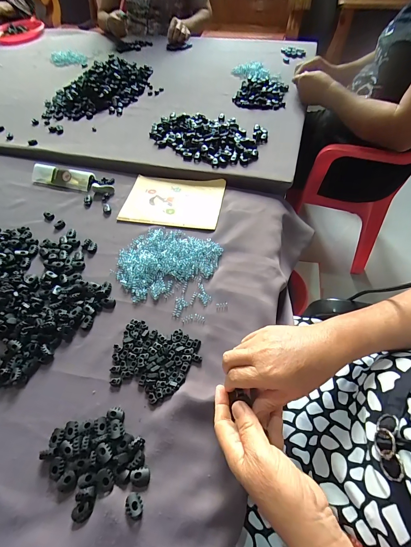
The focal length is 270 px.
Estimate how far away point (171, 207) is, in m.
0.585
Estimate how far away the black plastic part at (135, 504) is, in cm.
29.8
